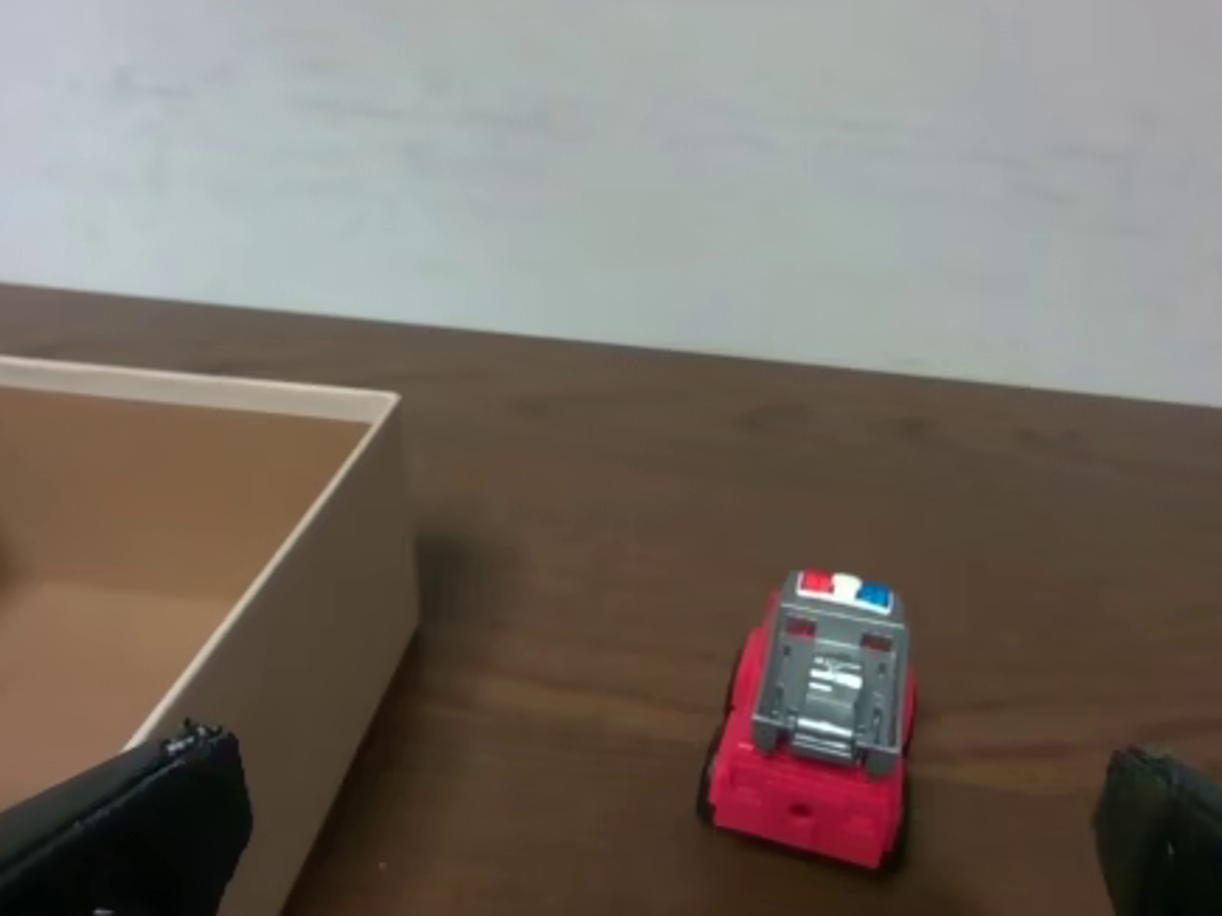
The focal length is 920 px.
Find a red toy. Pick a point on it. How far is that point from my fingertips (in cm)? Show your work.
Where the fingertips would meet: pixel (661, 811), depth ≈ 9.5 cm
Red toy: pixel (804, 779), depth ≈ 24.6 cm
Forward = object depth - fingertip depth = 24.6 - 9.5 = 15.1 cm
Right of the fingertips ≈ 3.9 cm
Down from the fingertips ≈ 4.7 cm
Straight-line distance = √(forward² + right² + down²) = √(15.1² + 3.9² + 4.7²) = 16.3 cm
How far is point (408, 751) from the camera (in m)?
0.308
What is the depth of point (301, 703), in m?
0.252
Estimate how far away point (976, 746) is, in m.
0.328
